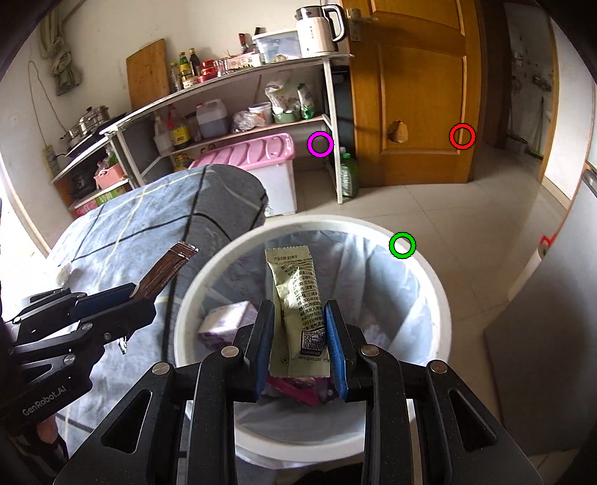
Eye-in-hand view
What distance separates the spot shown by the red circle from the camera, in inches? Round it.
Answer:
~36 inches
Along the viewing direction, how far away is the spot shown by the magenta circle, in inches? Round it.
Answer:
~51 inches
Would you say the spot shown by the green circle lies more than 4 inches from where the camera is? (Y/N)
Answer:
Y
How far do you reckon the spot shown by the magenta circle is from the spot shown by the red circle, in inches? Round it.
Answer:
~34 inches
